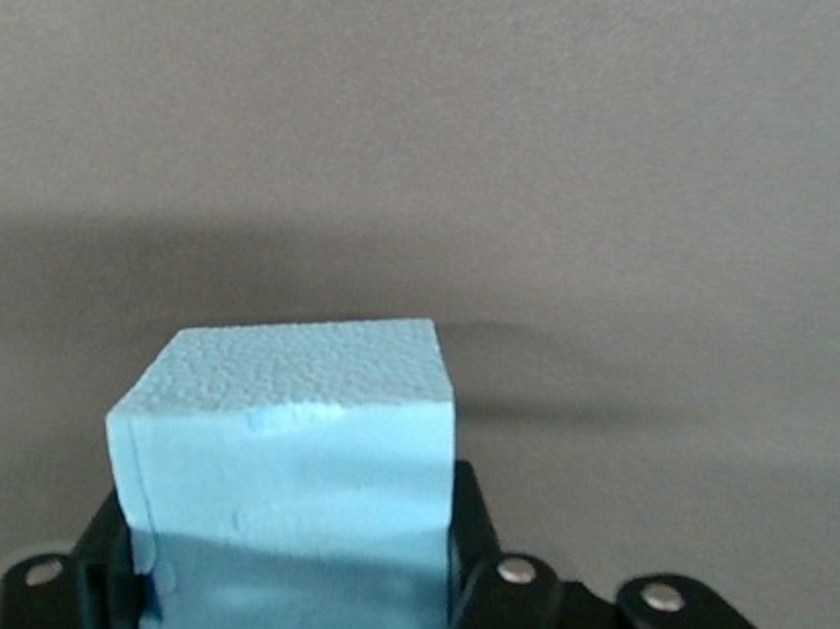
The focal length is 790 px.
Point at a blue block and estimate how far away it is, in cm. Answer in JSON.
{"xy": [285, 452], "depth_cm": 13.1}
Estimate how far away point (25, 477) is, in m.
0.224
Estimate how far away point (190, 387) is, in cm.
14.2
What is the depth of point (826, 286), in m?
0.195
